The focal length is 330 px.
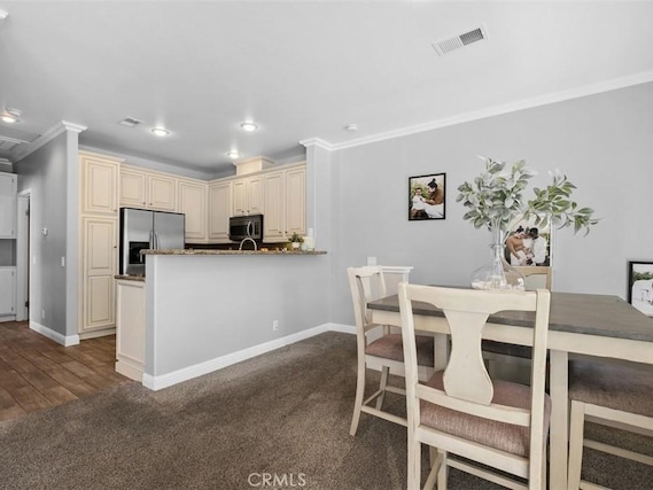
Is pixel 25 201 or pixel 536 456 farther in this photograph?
pixel 25 201

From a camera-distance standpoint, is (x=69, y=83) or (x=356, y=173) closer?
(x=69, y=83)

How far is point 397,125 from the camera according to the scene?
3.86 meters

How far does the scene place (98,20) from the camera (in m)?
2.09

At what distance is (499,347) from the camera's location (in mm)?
2037

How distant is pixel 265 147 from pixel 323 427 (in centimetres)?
371

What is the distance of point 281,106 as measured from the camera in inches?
132

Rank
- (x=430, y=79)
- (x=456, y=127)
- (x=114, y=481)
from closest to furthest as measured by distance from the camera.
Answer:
(x=114, y=481) → (x=430, y=79) → (x=456, y=127)

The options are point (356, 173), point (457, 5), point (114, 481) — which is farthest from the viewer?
point (356, 173)

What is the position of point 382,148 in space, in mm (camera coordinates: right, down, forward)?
(704, -1208, 4166)

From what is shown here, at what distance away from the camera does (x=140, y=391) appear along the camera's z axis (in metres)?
2.56

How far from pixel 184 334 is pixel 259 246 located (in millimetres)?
2570

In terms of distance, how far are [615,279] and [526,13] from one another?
2221 mm

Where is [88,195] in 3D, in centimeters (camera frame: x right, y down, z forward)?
(-296, -62, 412)

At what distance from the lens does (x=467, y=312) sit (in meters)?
1.15

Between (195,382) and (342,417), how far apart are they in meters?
1.30

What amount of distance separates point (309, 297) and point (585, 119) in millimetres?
3315

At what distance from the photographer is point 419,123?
380 cm

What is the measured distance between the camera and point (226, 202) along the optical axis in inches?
215

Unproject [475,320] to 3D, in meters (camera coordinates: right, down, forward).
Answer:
(0.52, 0.26, 1.15)

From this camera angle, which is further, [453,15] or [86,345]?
[86,345]

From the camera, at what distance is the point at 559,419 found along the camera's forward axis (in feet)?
4.35

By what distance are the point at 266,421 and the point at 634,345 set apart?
191 cm
